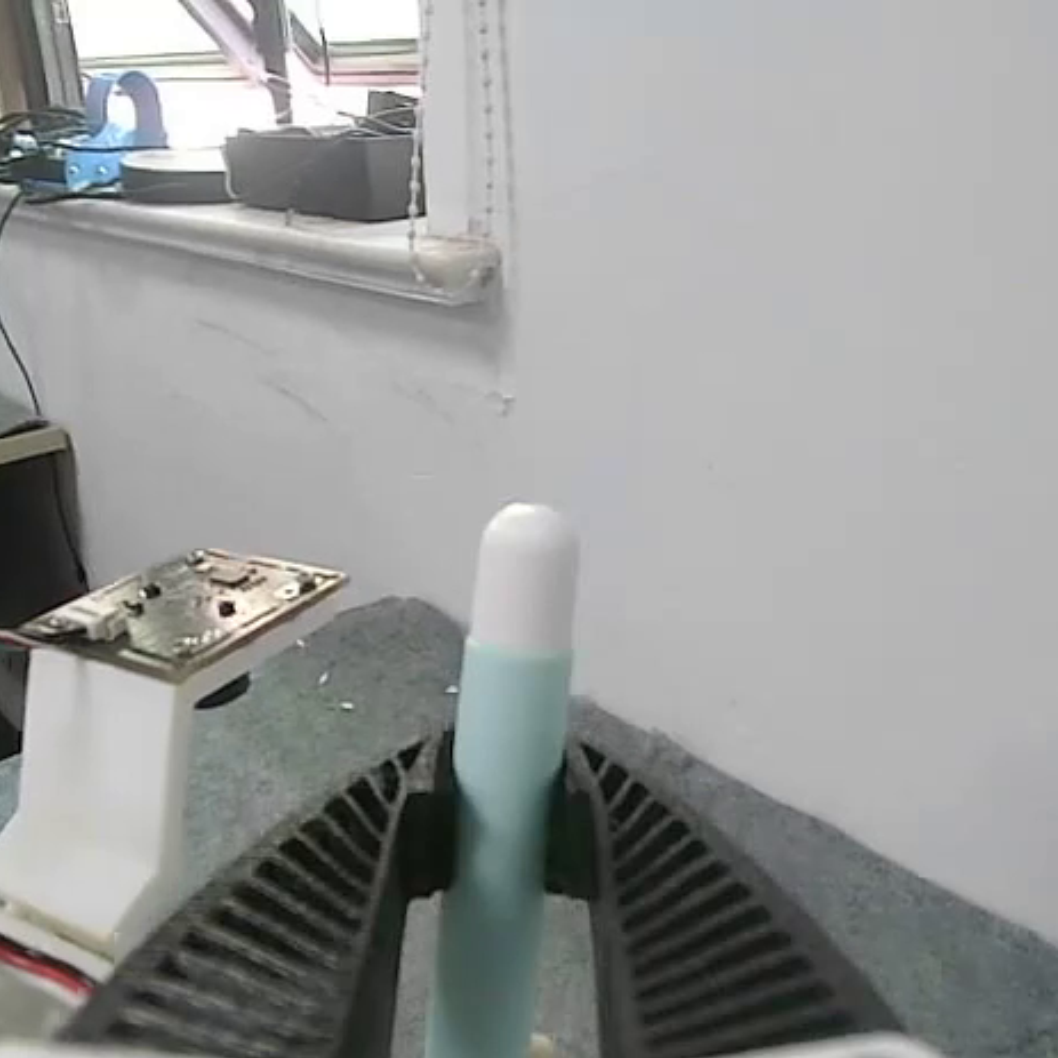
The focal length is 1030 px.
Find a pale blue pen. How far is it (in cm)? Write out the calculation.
Location: (515, 643)
Endpoints: (460, 798), (547, 808)
Apparent size = sqrt((547 - 460)^2 + (808 - 798)^2) = 88 px
Actual size: about 1.0 cm
Distance from the camera = focal length * actual size / apparent size = 1030 * 1.0 / 88 = 11.7 cm
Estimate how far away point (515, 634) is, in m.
0.12
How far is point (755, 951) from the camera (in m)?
0.09
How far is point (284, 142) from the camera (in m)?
0.73
